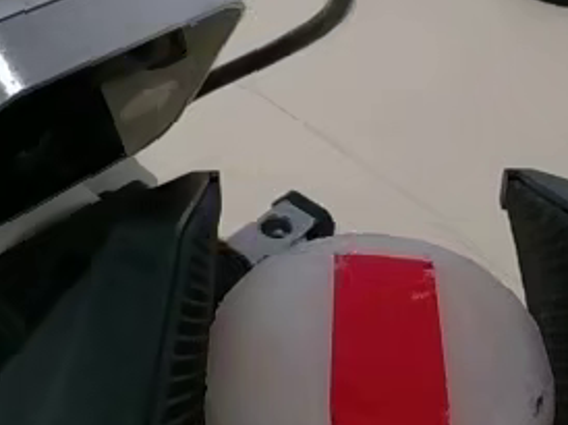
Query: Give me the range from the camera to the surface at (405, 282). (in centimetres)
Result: 9.1 cm
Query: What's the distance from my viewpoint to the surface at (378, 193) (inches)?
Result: 15.8 in
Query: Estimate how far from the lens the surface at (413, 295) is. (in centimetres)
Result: 8.9 cm
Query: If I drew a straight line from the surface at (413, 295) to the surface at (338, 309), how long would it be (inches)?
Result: 0.3 in
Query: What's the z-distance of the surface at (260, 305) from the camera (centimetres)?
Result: 9.1 cm
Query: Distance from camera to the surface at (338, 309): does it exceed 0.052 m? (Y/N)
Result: Y
